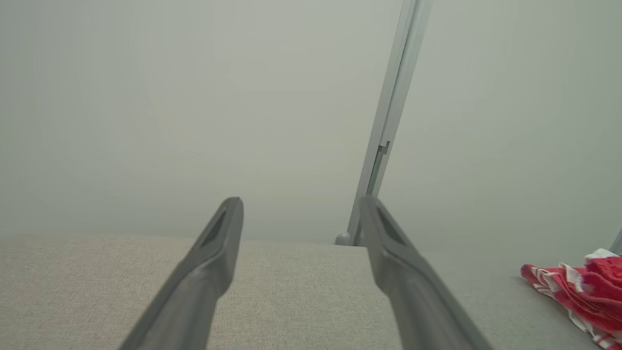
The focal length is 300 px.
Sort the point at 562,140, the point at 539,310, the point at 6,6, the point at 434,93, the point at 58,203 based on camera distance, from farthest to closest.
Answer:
1. the point at 562,140
2. the point at 434,93
3. the point at 58,203
4. the point at 6,6
5. the point at 539,310

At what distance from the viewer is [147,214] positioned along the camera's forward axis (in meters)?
0.650

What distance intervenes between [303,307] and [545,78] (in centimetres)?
84.3

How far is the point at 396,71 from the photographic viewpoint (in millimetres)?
681

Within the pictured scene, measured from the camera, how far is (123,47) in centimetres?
52.6

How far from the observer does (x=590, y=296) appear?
0.358 meters

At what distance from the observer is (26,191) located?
57.4 cm

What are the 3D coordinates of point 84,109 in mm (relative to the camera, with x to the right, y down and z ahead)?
(-430, -124, 546)

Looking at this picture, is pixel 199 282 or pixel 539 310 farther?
pixel 539 310

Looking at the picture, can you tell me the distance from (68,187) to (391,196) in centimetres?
73.7

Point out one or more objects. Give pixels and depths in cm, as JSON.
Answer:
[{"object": "garment", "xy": [615, 304], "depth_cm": 33.1}]

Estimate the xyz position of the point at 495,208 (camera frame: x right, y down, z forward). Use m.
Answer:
(0.531, 0.096, 0.862)

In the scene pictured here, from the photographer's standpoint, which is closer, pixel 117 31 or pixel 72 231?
pixel 117 31

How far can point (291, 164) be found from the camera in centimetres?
68.8

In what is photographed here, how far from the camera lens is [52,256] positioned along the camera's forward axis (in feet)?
1.122

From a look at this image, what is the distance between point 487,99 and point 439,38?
0.208 metres

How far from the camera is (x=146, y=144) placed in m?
0.597

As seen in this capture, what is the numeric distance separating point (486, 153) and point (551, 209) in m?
0.321
